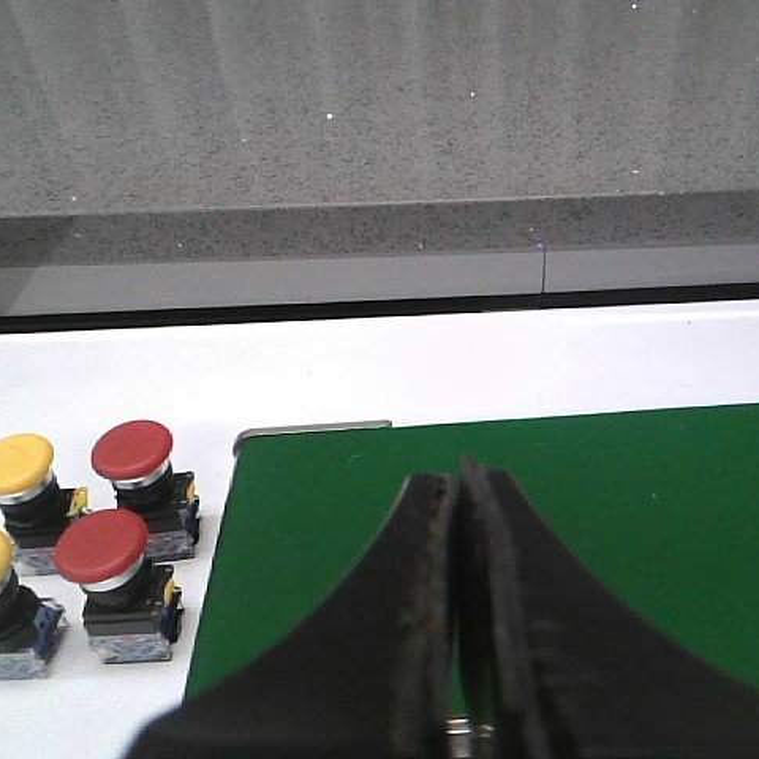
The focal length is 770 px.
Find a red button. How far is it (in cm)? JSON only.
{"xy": [130, 451], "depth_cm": 37.9}
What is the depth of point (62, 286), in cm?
56.8
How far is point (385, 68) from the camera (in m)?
0.731
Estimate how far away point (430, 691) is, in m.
0.066
